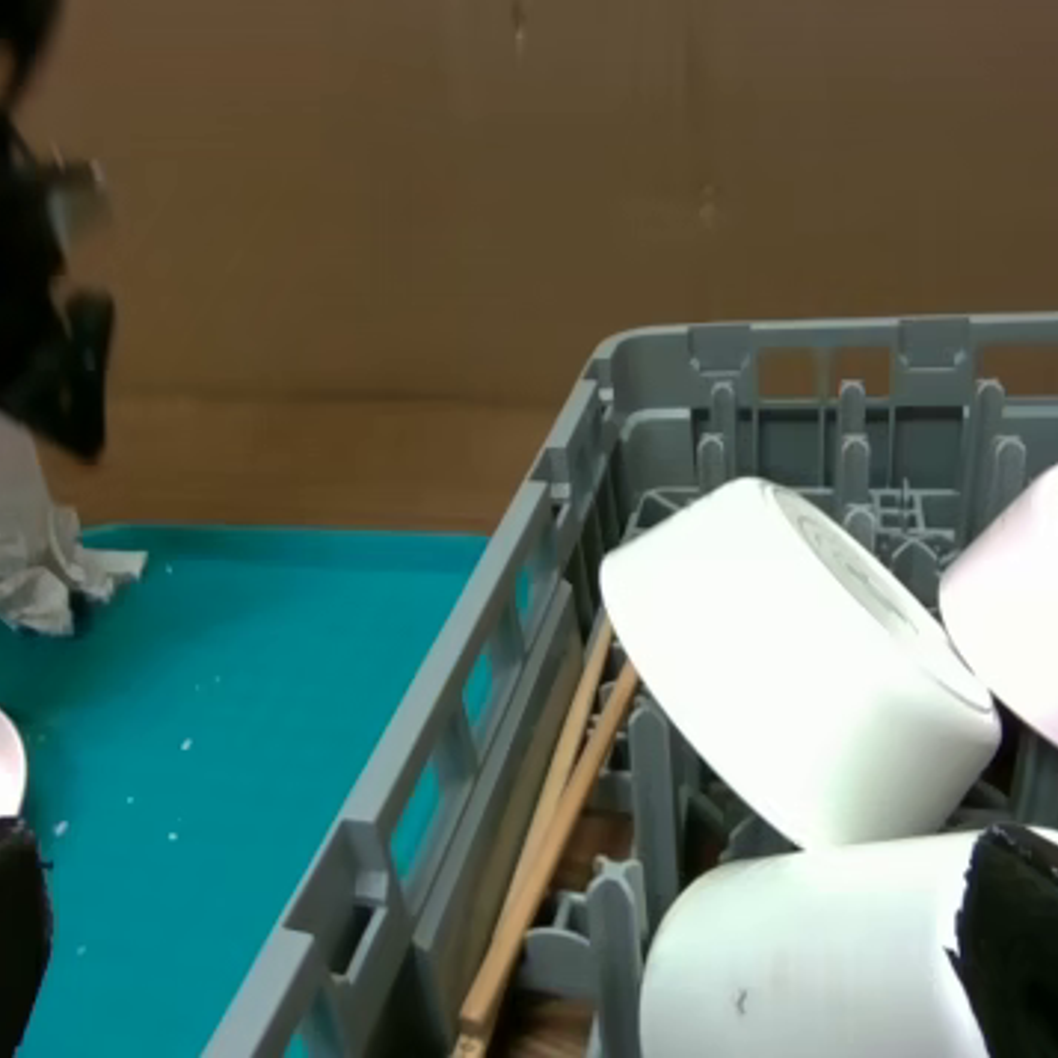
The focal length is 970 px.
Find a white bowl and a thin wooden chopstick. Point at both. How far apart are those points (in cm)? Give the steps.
White bowl: pixel (816, 689), depth ≈ 22.3 cm
Thin wooden chopstick: pixel (520, 911), depth ≈ 26.2 cm
Difference across the image ≈ 9.6 cm
Depth difference = 26.2 - 22.3 = 3.9 cm
Straight-line distance = √(difference across the image² + depth difference²) = √(9.6² + 3.9²) = 10.4 cm
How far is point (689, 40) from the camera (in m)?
0.548
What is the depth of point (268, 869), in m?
0.331
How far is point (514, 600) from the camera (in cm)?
30.0
